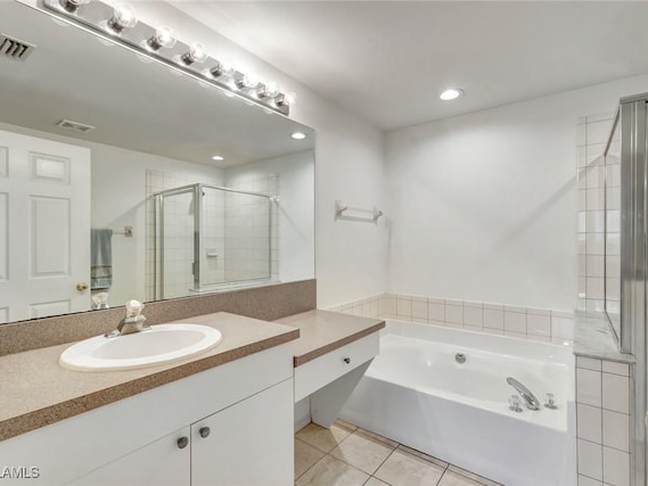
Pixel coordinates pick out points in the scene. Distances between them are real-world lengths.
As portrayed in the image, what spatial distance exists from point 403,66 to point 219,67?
1.08 m

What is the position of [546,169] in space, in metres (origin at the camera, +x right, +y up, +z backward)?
(1.61, 0.54, -2.33)

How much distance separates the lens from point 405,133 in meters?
2.96

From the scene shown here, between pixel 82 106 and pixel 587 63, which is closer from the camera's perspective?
pixel 82 106

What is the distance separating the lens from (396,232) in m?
3.01

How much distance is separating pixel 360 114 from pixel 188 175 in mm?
1623

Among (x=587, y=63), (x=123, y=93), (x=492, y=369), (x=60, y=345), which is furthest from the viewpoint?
(x=492, y=369)

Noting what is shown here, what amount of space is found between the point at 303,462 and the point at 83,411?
148 cm

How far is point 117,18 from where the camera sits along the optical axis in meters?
1.26

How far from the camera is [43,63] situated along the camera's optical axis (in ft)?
3.78

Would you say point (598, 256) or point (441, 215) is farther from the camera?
point (441, 215)

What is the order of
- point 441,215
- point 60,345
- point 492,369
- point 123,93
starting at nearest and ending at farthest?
point 60,345, point 123,93, point 492,369, point 441,215

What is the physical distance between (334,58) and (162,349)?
1.75m

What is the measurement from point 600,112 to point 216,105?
2.46m

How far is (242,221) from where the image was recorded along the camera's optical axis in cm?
188

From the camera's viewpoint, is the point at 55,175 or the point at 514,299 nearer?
the point at 55,175

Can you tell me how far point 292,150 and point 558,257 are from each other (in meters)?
2.03

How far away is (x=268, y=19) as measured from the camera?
1.54m

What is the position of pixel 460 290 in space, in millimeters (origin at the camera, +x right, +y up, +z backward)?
(1149, -401, -2697)

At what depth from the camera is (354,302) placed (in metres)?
2.63

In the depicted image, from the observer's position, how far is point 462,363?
246 centimetres

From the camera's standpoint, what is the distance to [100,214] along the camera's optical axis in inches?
50.6

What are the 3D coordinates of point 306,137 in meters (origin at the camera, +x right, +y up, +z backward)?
(-0.11, 0.71, -2.16)
